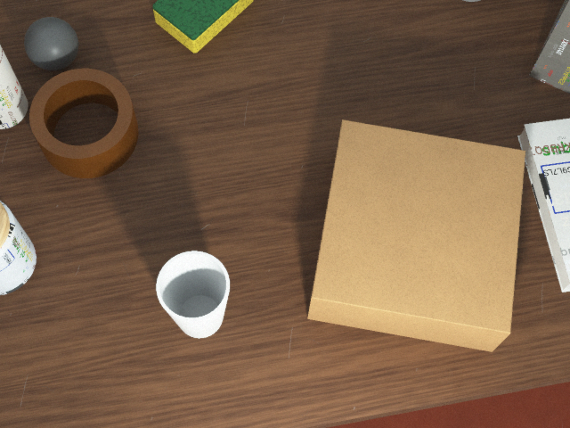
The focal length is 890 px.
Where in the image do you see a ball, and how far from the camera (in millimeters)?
(51, 44), 938 millimeters

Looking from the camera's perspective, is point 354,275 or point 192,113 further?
point 192,113

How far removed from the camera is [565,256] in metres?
0.888

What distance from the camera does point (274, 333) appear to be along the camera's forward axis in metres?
0.879

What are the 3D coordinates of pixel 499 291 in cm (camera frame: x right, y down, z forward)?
(19.9, 7.1, 82.4)

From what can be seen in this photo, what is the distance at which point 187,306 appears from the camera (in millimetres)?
883

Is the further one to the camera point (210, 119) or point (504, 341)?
point (210, 119)

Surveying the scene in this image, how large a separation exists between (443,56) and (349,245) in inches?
11.45

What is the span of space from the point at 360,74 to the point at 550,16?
0.238m

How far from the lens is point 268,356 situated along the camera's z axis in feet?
2.854

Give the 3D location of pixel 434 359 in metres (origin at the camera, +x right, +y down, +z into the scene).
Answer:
(0.146, 0.143, 0.873)

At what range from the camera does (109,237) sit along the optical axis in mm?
913

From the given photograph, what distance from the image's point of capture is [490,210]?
85.5cm

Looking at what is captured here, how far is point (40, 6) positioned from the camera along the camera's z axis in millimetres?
1017

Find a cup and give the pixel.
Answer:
(194, 292)

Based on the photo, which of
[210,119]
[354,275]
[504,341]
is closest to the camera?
[354,275]

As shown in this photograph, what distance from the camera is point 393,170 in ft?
2.849

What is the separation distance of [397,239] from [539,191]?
0.189 metres

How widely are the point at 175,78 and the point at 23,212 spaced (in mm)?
220
